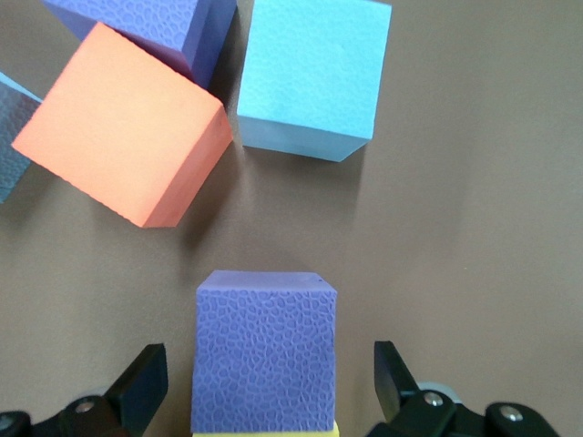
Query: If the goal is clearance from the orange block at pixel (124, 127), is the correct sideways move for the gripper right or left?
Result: right
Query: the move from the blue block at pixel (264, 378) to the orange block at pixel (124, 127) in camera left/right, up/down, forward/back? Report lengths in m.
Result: 0.057 to the left, 0.102 up, 0.001 back
